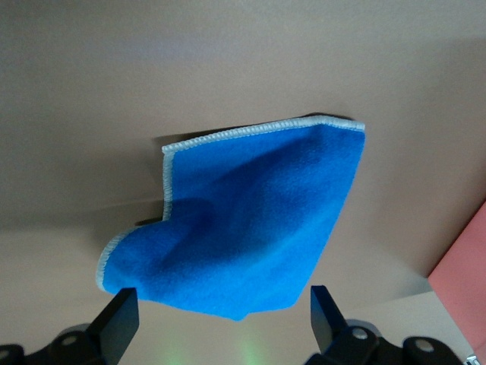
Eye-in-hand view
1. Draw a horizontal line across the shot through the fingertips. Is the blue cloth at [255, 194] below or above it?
above
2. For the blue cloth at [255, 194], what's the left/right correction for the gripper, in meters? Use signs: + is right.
+0.018
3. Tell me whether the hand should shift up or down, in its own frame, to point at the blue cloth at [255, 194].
up
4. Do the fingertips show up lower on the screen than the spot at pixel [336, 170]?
yes
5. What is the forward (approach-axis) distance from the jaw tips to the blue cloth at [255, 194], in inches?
1.0
